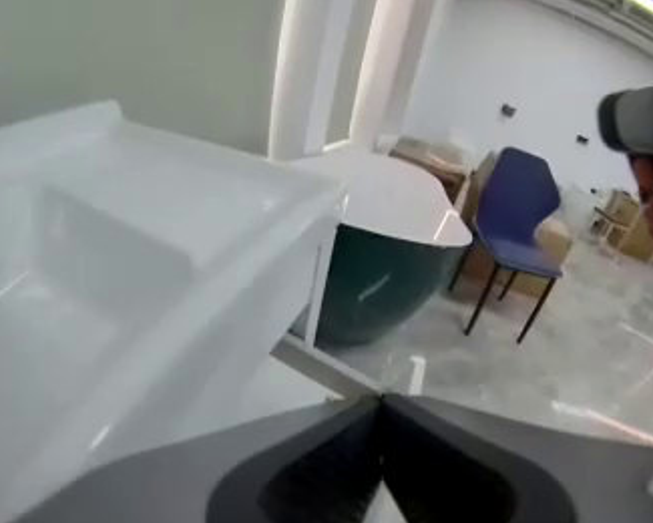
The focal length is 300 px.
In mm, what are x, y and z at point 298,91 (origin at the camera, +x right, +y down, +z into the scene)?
(-127, -684, 1136)

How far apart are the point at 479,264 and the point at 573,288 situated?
3.038 ft

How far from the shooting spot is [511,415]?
0.968m

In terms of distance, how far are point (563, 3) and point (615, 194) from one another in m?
2.360

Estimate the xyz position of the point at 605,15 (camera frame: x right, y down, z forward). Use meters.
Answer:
(2.934, -2.719, 1.877)

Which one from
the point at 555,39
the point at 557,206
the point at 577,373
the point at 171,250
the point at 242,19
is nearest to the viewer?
the point at 171,250

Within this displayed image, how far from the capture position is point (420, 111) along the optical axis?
350.9 cm

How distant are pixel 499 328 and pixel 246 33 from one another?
1.672m

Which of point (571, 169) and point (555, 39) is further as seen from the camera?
point (571, 169)

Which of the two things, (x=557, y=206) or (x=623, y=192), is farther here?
(x=623, y=192)

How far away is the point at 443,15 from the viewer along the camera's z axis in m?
2.440

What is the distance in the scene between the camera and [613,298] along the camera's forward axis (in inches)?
69.19

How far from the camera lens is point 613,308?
1.647m

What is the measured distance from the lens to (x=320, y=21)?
96.8 cm

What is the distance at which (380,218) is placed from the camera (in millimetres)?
1494

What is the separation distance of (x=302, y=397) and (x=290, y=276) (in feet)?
0.746

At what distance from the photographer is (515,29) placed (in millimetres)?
2654

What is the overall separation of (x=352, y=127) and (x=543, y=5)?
10.200 ft

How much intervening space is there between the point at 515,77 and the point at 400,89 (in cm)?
185.2

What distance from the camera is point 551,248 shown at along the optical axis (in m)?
1.436

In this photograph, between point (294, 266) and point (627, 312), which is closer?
point (294, 266)

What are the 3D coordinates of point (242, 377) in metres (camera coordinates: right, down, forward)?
(-0.083, 0.111, 0.284)

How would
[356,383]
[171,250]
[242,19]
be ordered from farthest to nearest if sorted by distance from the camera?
1. [242,19]
2. [356,383]
3. [171,250]
